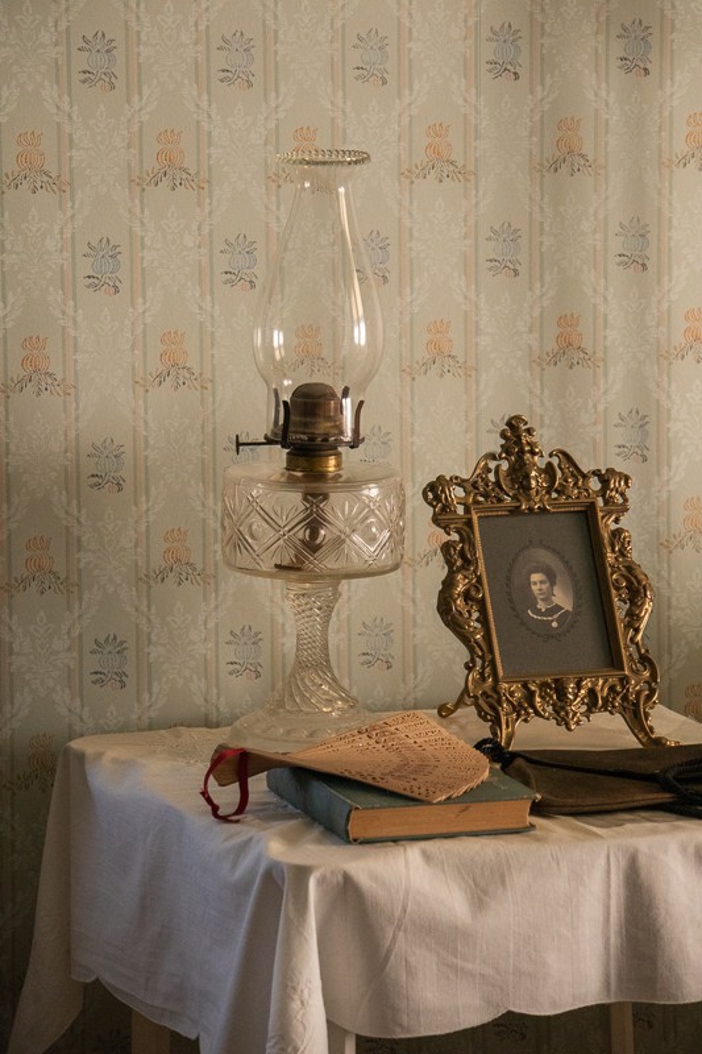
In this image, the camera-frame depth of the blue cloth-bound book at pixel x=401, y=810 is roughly 1.4 m.
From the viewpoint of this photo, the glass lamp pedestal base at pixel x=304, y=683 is 1.6 m away.
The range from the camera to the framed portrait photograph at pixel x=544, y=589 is 1.6 m.
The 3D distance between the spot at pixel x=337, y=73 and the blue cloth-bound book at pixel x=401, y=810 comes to 0.7 m.
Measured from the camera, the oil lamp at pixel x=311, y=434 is 1.5 m away.
